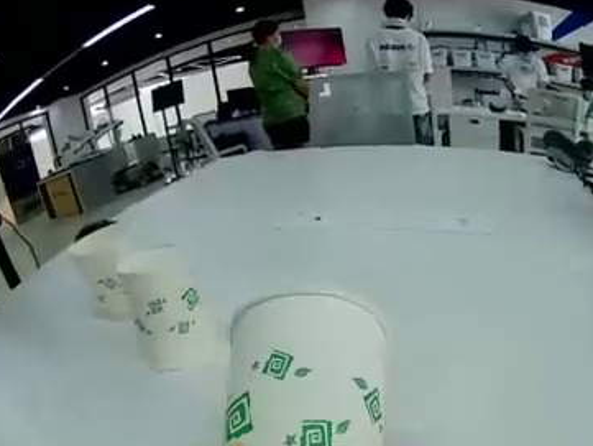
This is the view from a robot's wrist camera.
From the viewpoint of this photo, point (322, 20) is 452 centimeters away.
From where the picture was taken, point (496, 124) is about 230 centimeters away.
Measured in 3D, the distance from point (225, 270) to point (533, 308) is 32 centimeters.
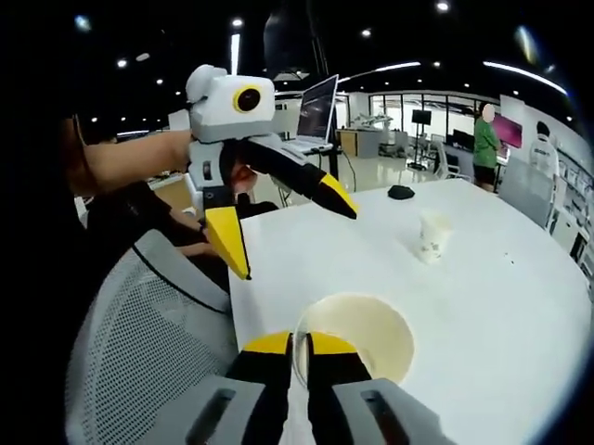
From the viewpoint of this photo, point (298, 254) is 38 centimeters away.
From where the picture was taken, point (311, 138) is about 63 centimeters away.
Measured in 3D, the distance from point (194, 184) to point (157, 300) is 15 centimeters.
